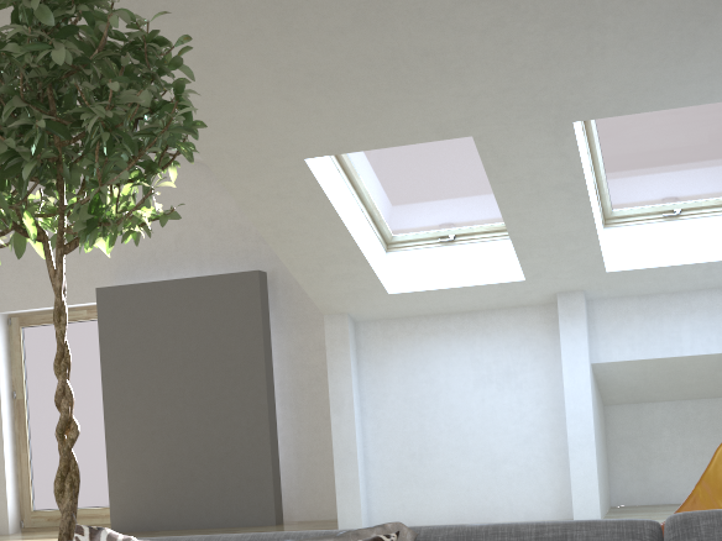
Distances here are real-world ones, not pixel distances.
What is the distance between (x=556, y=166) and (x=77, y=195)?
183 inches

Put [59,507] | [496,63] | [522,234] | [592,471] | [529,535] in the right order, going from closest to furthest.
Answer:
[529,535], [59,507], [496,63], [522,234], [592,471]

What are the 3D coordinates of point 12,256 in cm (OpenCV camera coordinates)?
(-337, -12, 1083)

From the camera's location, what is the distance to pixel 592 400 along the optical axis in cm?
811

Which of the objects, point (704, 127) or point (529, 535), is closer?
point (529, 535)

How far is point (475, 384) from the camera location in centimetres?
849

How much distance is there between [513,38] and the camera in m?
5.76

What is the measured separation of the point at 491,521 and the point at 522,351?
1345 mm

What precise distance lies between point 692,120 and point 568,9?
1.76 metres

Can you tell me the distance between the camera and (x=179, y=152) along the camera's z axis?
283 cm

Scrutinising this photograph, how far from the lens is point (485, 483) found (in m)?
8.38

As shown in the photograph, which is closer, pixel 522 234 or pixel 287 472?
pixel 522 234

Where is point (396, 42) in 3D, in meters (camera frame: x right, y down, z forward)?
(0.19, -1.17, 5.84)

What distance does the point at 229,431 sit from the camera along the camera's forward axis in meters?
9.63

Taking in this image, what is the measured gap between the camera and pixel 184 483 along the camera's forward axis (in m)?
9.71

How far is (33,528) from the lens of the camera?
1068cm

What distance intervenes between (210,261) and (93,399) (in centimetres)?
185

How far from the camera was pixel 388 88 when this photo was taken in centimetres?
617

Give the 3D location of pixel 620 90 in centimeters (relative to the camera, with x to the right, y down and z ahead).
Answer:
(142, -98, 608)

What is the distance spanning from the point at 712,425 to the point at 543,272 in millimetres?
2118

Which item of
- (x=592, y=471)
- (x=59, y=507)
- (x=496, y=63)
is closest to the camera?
(x=59, y=507)

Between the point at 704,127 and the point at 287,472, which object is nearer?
the point at 704,127

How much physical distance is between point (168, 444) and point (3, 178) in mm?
7638
